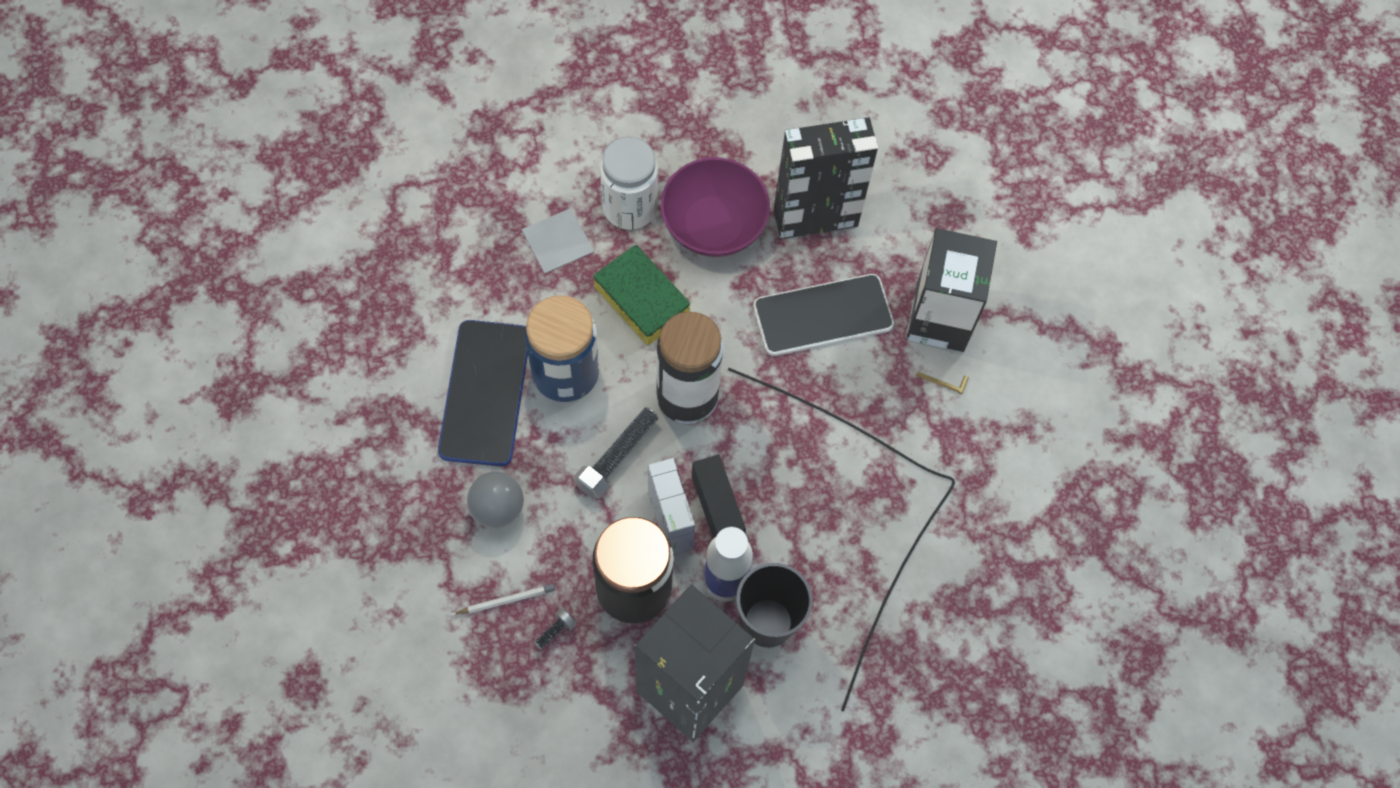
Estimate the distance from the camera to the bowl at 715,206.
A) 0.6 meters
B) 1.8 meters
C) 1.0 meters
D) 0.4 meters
B
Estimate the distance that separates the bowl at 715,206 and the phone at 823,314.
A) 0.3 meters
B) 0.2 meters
B
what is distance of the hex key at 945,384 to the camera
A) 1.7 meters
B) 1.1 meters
A
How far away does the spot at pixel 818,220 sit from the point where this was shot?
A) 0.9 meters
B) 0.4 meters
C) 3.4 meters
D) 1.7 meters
D
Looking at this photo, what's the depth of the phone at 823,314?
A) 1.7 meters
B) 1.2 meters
A
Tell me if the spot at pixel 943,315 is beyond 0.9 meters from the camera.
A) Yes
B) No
A
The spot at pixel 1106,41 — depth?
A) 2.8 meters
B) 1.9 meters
B
